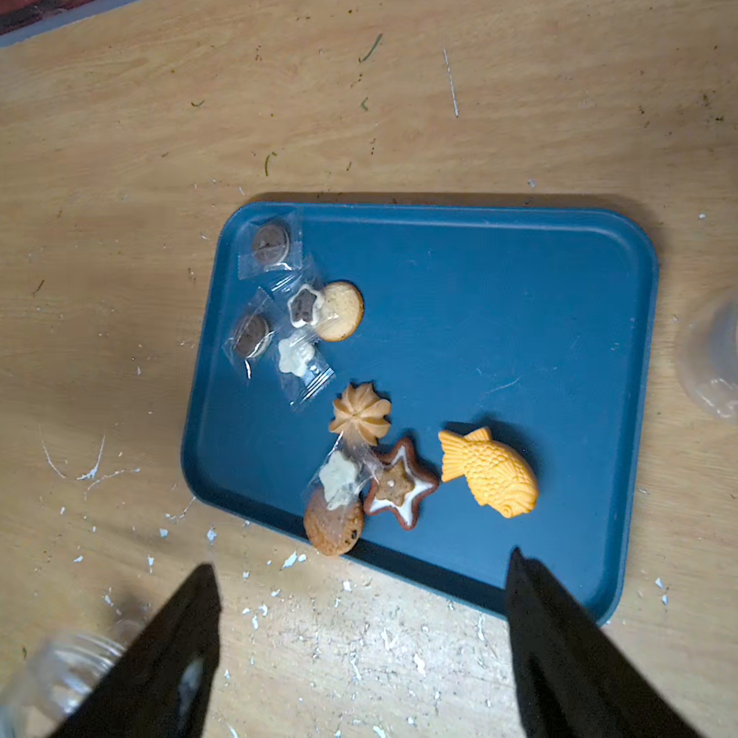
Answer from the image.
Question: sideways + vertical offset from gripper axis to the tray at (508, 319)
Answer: 91 millimeters to the right, 33 millimeters down

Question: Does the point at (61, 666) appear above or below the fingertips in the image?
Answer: below

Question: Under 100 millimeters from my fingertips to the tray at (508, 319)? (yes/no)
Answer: no

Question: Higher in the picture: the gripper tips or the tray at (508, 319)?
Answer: the tray at (508, 319)

